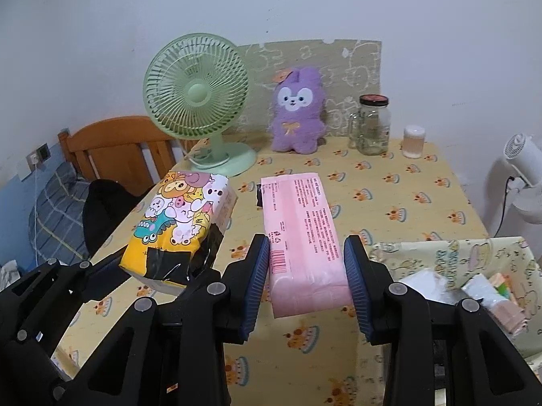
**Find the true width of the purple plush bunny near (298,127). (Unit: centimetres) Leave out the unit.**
11.4

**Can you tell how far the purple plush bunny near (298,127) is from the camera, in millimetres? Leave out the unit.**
596

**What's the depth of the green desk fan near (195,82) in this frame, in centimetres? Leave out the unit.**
39.2

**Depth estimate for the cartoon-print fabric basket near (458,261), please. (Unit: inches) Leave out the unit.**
8.7

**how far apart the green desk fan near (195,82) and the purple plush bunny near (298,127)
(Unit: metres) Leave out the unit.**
0.278

